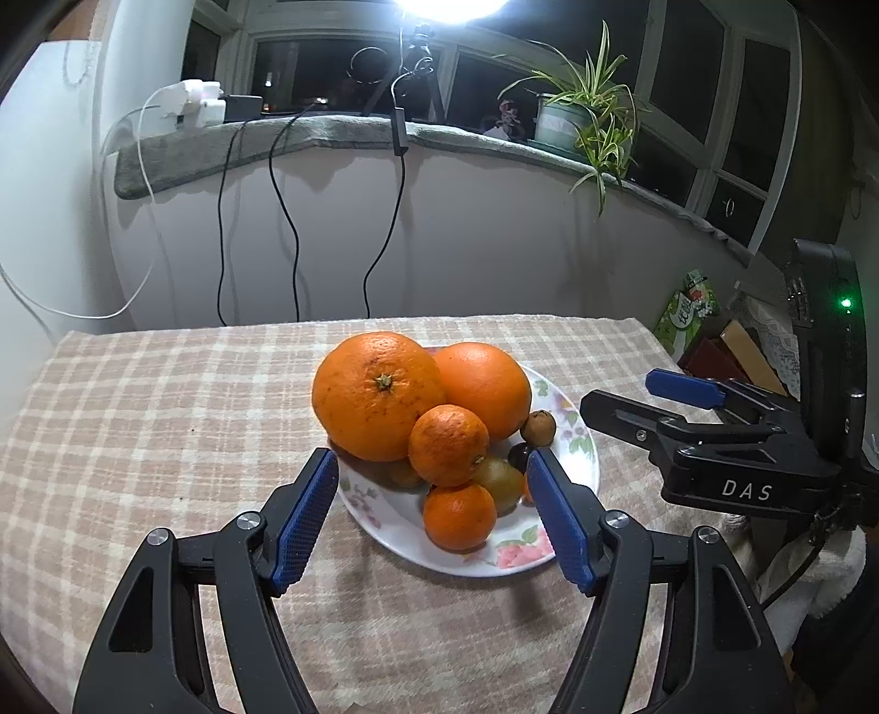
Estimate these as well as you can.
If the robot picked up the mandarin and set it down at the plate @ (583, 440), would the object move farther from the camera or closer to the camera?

farther

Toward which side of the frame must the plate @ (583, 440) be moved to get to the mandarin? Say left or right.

left

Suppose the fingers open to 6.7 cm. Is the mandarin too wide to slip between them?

no

